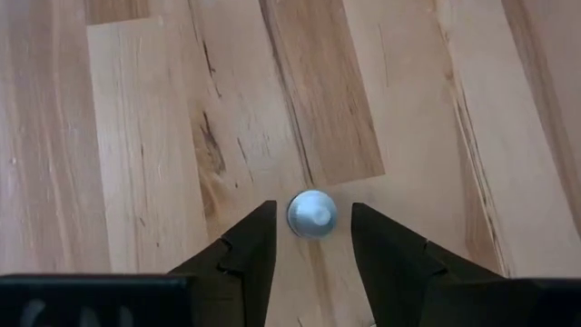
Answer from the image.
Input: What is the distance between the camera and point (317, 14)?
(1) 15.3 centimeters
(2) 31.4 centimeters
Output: (1)
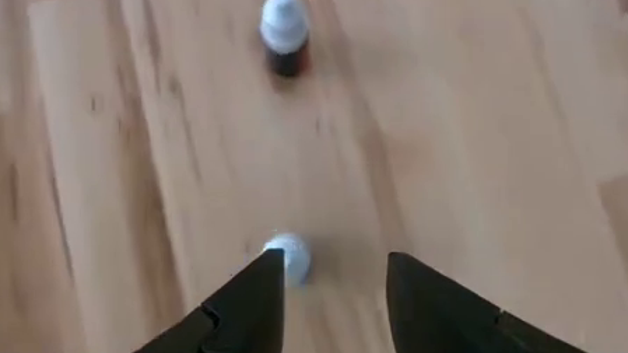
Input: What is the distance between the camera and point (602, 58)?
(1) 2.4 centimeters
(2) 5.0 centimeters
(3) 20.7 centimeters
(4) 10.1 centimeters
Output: (3)
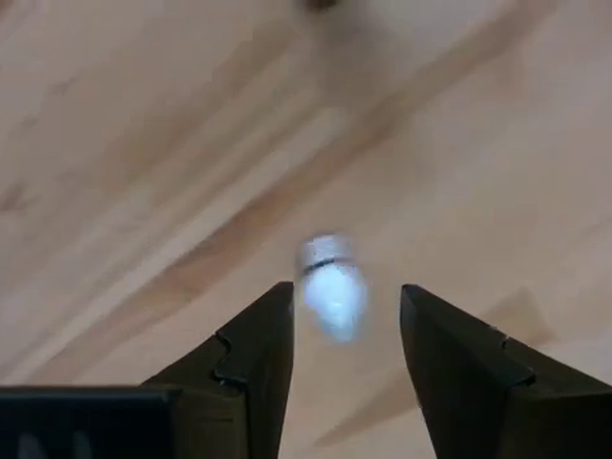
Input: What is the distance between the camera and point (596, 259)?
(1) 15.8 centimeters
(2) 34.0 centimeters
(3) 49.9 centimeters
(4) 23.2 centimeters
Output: (1)
